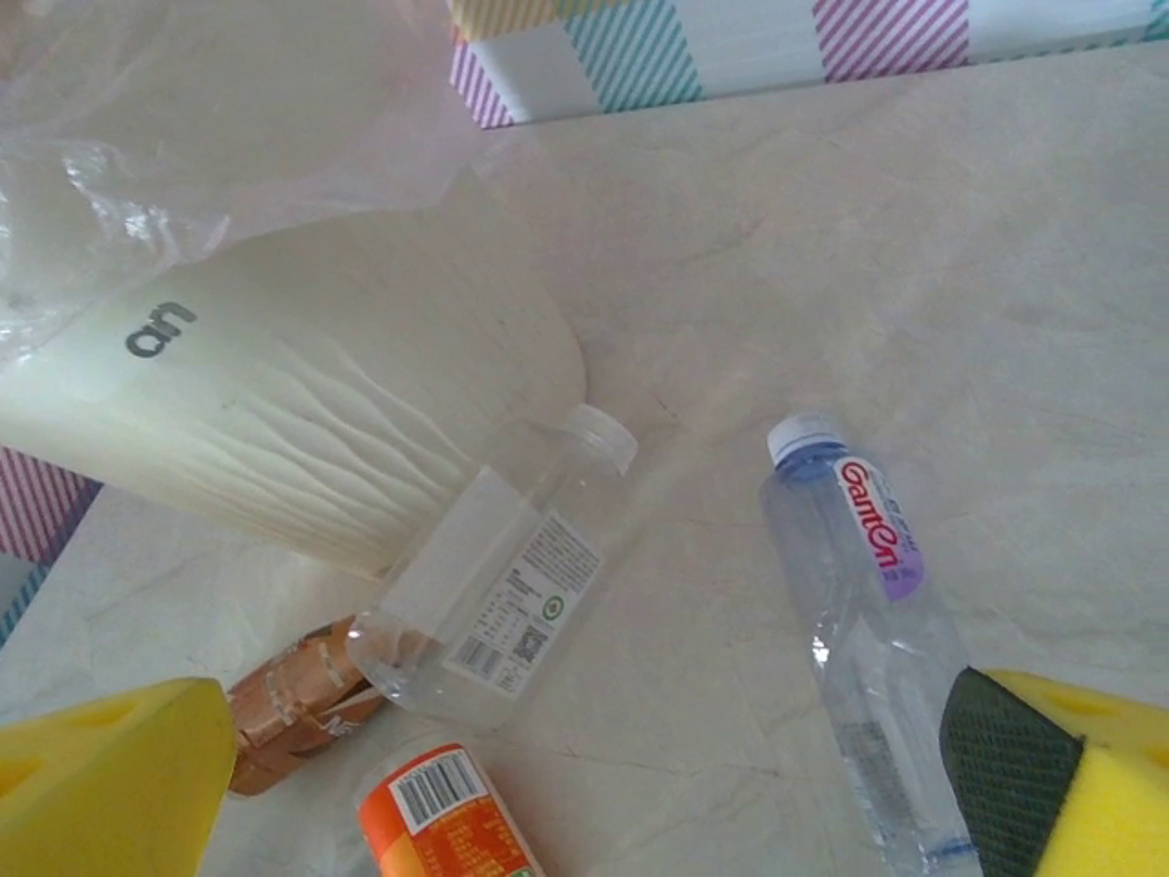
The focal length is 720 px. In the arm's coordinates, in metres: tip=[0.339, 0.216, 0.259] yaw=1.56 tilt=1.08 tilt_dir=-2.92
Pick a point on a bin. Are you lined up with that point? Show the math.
Bin: at (313, 421)
Spot straight below the gripper: (839, 836)
Offset right in the picture ≈ -0.154 m
Offset up in the picture ≈ 0.140 m
Picture right, in the arm's axes = (cos(yaw), sin(yaw)) = (cos(1.56), sin(1.56)) = (0.011, 1.000)
Picture up, in the arm's axes = (-sin(yaw), cos(yaw)) = (-1.000, 0.011)
Move = offset right · picture right + offset up · picture up = -0.154 · (0.011, 1.000) + 0.140 · (-1.000, 0.011) = (-0.142, -0.152) m
Goal = tip + move = (0.339, 0.216) + (-0.142, -0.152) = (0.197, 0.064) m
Length of the move = √((-0.142)² + (-0.152)²) = 0.208 m
Lined up (within 0.02 m)? 0.208 ≥ 0.02, so no
